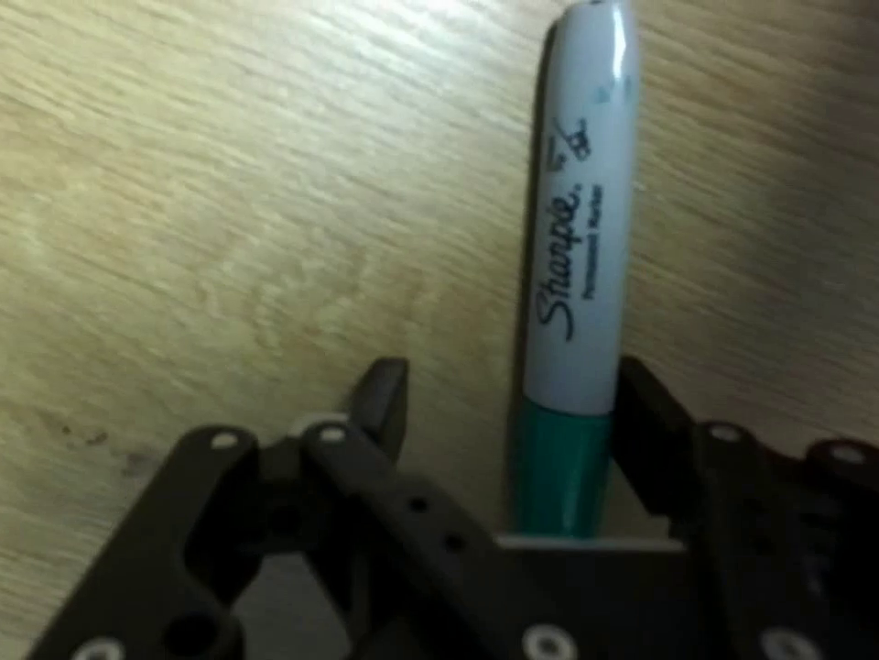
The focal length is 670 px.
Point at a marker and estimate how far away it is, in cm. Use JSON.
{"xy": [591, 85], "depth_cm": 14.1}
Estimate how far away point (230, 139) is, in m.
0.154
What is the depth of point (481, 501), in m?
0.180
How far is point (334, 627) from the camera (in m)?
0.105
